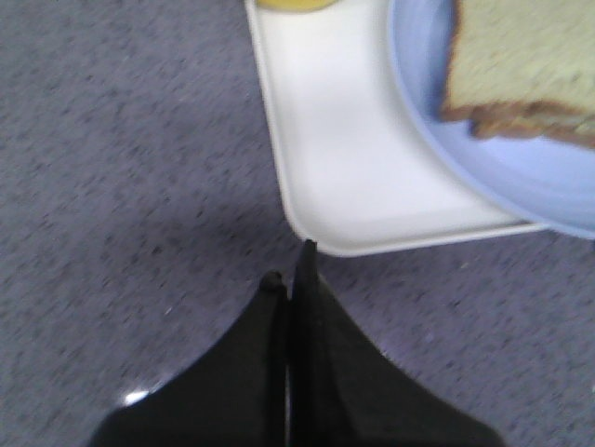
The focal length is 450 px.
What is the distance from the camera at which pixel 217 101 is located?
0.271 metres

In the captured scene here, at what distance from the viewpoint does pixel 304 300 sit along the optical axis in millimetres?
109

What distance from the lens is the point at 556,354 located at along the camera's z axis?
25.9cm

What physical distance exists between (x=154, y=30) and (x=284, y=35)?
78mm

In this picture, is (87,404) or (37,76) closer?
(87,404)

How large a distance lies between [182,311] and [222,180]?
76 millimetres

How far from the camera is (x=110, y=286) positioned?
25.1cm

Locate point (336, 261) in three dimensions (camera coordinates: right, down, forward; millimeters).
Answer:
(21, 33, 258)

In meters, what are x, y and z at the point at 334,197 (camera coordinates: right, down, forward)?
(0.021, -0.003, 0.264)

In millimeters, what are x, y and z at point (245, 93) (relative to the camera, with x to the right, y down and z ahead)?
(-31, -65, 273)

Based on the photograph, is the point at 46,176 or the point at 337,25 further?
the point at 337,25

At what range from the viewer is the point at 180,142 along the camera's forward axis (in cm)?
26.6

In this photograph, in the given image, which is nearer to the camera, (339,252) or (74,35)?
(339,252)

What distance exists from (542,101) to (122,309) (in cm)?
24.2

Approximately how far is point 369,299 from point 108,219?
153 mm

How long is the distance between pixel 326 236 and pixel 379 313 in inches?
2.06

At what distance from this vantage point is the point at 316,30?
28.1 centimetres

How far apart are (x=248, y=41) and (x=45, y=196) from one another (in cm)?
14.8

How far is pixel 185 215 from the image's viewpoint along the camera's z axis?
0.851 ft

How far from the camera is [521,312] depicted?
0.261 meters

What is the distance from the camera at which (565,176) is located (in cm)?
27.0
